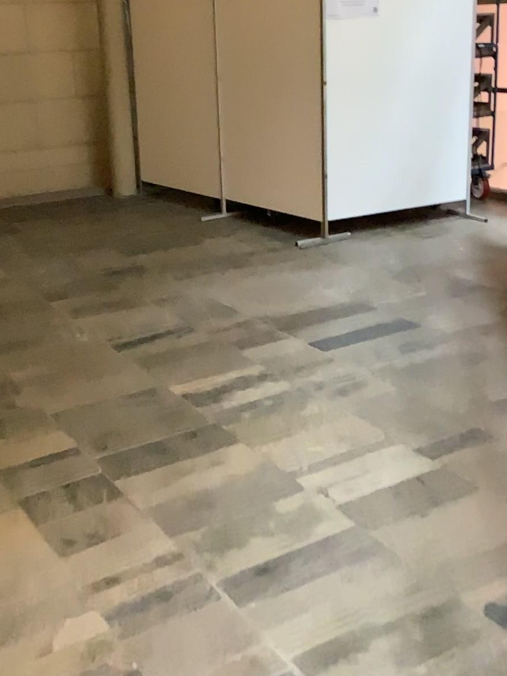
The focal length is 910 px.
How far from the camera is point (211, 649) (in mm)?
2262

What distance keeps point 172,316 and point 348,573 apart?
237 centimetres

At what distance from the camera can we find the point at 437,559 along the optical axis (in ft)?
8.46

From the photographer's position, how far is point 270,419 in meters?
3.50

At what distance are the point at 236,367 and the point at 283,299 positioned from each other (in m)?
0.94

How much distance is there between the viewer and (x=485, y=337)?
421 centimetres

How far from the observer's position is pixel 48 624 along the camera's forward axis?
237 cm

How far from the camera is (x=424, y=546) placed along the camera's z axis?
2640mm

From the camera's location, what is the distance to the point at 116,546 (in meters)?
2.69

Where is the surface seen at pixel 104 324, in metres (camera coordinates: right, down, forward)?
(-0.76, -0.07, 4.60)

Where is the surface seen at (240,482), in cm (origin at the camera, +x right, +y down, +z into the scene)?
(-4, 47, 303)

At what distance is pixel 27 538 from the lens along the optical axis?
274 cm

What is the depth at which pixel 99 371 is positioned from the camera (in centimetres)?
401

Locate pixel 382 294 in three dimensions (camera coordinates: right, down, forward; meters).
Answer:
(0.69, -0.23, 4.85)
